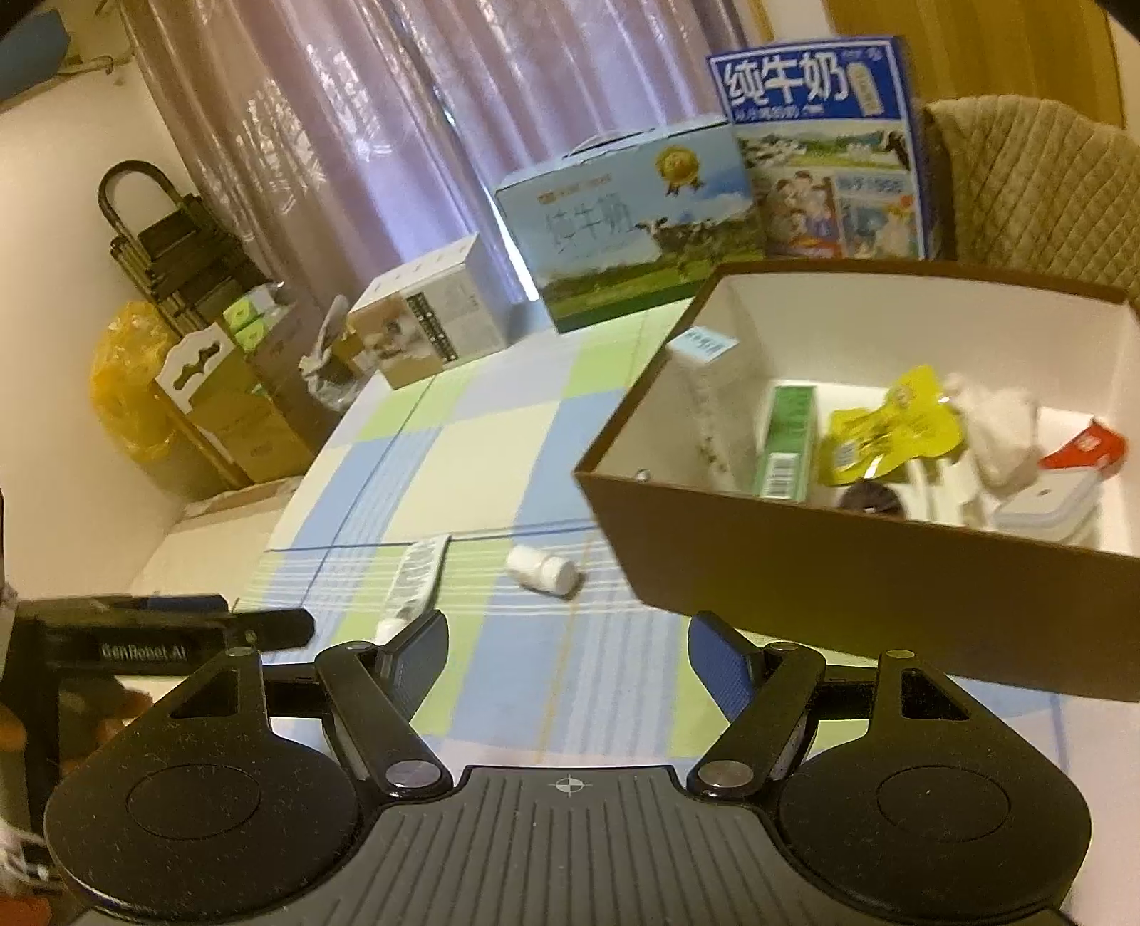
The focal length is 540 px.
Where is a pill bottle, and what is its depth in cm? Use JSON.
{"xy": [543, 570], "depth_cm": 36.5}
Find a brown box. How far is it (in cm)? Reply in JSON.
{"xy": [820, 548], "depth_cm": 21.0}
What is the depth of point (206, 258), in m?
1.525
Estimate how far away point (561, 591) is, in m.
0.365
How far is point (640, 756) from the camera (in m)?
0.270
